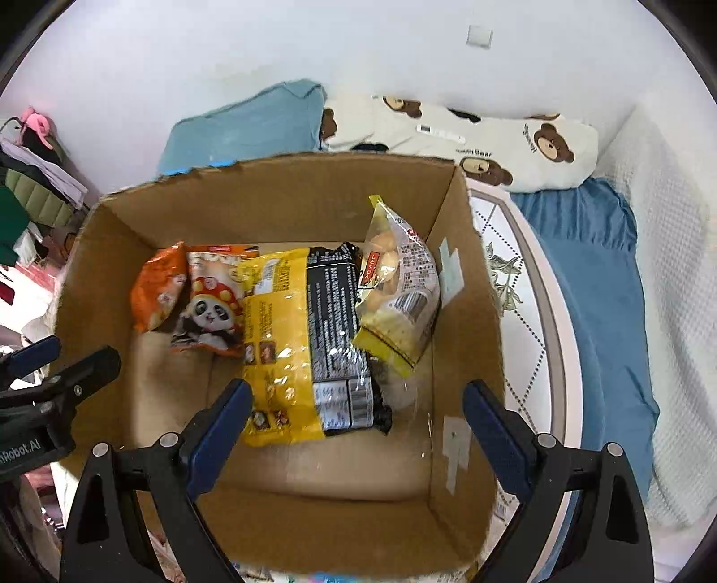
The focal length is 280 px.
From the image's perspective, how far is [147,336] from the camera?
0.755ft

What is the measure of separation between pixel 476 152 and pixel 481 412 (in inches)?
34.36

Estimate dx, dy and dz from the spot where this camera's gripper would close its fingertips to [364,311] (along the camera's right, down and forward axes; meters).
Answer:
(0.004, -0.031, 0.057)

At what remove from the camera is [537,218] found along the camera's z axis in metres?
0.685

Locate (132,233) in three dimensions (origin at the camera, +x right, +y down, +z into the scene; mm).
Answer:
(-243, -77, 222)

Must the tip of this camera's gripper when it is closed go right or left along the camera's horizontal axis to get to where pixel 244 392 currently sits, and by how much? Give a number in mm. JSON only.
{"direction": "left", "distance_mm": 44}

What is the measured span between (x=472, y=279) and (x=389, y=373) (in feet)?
0.341

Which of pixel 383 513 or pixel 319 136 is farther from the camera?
pixel 319 136

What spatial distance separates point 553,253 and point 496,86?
0.605 metres

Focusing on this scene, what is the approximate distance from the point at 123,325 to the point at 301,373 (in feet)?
0.708

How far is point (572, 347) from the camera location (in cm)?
21.5

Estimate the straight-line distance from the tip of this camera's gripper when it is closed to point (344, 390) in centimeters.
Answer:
6.2

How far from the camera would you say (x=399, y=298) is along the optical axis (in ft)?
0.553

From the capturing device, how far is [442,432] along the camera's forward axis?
178 mm

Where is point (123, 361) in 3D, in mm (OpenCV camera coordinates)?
(-249, 61, 214)

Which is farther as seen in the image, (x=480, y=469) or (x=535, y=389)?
(x=535, y=389)

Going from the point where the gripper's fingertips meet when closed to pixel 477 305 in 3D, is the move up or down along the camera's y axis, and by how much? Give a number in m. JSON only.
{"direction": "up", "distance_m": 0.036}

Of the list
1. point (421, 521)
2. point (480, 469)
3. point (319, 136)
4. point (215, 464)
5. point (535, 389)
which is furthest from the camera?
point (319, 136)

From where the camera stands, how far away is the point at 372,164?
0.167m

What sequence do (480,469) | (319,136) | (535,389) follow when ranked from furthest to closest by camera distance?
(319,136) > (535,389) > (480,469)

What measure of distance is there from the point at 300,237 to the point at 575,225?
2.874 feet

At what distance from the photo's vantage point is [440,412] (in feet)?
0.622

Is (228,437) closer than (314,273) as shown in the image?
Yes

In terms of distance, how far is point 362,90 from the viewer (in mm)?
754

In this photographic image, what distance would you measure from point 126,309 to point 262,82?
3.100 ft

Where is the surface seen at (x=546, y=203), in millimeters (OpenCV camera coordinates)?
(608, -322, 694)

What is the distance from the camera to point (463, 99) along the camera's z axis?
724 millimetres
